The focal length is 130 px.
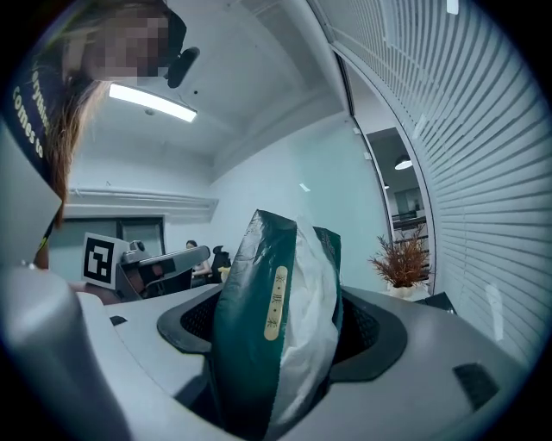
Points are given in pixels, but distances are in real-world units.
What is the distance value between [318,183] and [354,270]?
3.487 feet

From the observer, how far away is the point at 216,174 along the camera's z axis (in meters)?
2.809

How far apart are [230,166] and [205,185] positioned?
86.0 cm

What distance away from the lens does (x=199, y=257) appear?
0.184m

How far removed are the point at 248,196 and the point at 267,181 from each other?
465 millimetres

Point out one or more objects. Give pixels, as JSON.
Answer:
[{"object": "packet", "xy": [258, 319]}]

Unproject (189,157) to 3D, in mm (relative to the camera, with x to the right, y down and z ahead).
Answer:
(-2019, -1507, 2465)

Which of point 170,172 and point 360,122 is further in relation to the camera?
point 170,172

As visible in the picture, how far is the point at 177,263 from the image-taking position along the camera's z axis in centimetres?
15.1

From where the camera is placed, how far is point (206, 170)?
2.840 meters

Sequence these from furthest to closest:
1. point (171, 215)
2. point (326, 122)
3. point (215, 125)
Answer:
point (171, 215), point (215, 125), point (326, 122)

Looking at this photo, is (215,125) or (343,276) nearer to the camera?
(343,276)

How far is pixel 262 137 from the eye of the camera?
6.870 feet

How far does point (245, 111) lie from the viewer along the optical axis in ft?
6.419

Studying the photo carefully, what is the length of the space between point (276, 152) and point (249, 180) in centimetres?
66.5

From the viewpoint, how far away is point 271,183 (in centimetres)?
188.5

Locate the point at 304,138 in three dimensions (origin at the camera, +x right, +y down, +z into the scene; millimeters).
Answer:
(361, -1124, 1532)

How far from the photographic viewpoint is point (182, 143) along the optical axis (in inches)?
84.93
